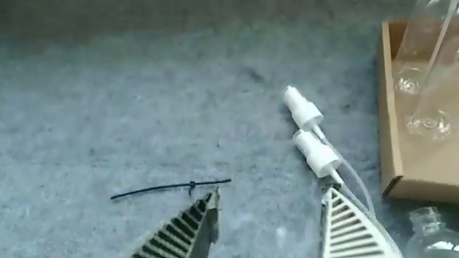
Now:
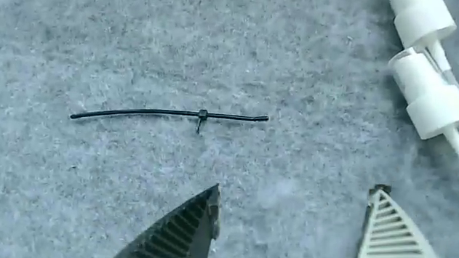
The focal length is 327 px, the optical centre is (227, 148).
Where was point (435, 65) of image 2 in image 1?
[316, 136]
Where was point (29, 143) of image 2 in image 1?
[83, 220]
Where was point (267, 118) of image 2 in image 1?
[230, 180]
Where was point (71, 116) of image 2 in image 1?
[110, 198]
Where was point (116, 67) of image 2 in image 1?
[136, 165]
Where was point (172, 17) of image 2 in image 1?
[167, 132]
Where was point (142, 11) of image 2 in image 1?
[149, 131]
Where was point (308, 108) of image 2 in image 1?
[254, 171]
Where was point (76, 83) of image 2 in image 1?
[111, 178]
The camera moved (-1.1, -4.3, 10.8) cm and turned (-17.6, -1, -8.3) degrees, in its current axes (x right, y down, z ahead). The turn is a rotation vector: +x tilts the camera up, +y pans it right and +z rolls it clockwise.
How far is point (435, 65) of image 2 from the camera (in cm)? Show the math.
Match in image 1: (316, 136)
Lens distortion: small
With the camera's turn undone = (316, 136) rotated by (17.6, 1, 8.3) degrees = (336, 46)
Disparity in x = 336 - 435 = -99 px
Pixels from centre = 336 - 227 = 109 px
Depth = (focal length × move right - pixels from centre × move ahead) / disparity = (327 × (-1.1) - 109 × 10.8) / (-99) = (-359.7 - 1177.2) / (-99) = -1536.9 / (-99) = 15.5 cm
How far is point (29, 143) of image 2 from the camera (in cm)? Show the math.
Match in image 1: (83, 220)
Lens distortion: small
With the camera's turn undone = (83, 220) rotated by (17.6, 1, 8.3) degrees = (90, 98)
Disparity in x = 90 - 29 = 61 px
Pixels from centre = 90 - 227 = -137 px
Depth = (focal length × move right - pixels from centre × move ahead) / disparity = (327 × (-1.1) - (-137) × 10.8) / 61 = (-359.7 - (-1479.6)) / 61 = 1119.9 / 61 = 18.4 cm
